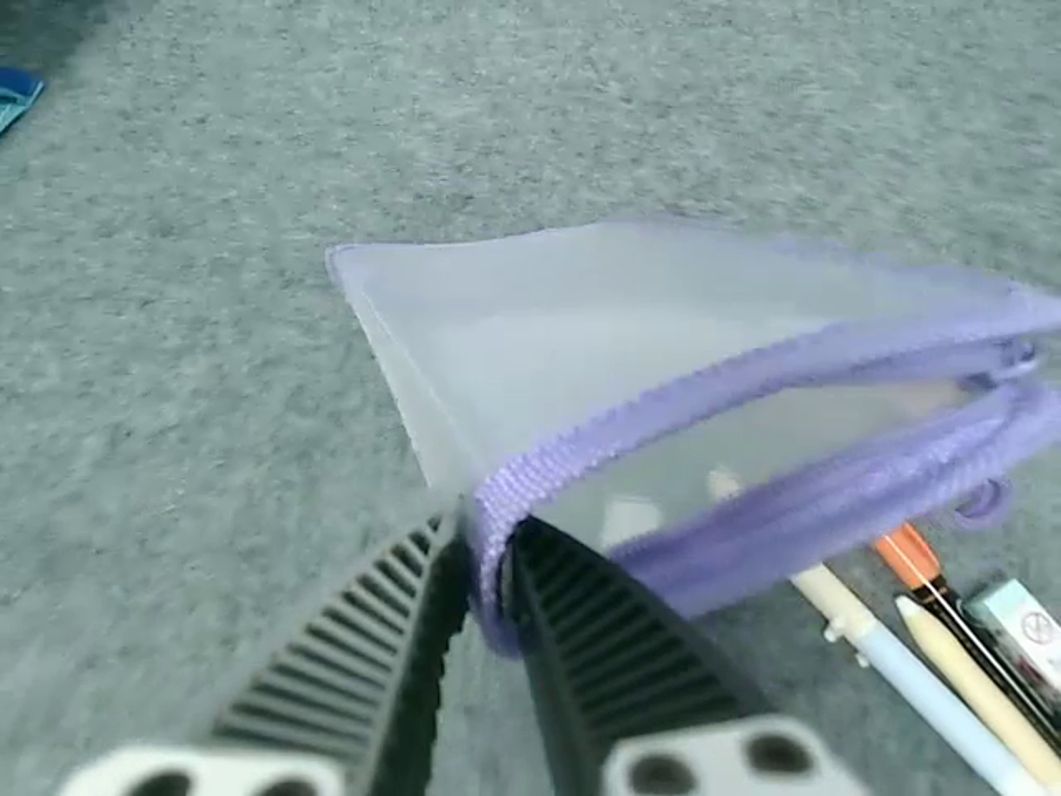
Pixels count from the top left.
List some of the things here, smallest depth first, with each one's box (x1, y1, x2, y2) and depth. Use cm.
beige pen: [895, 595, 1061, 789], 24.9 cm
light blue pen: [791, 565, 1048, 796], 25.1 cm
orange and black pen: [874, 522, 1061, 753], 26.2 cm
blue fabric object: [0, 66, 45, 133], 34.9 cm

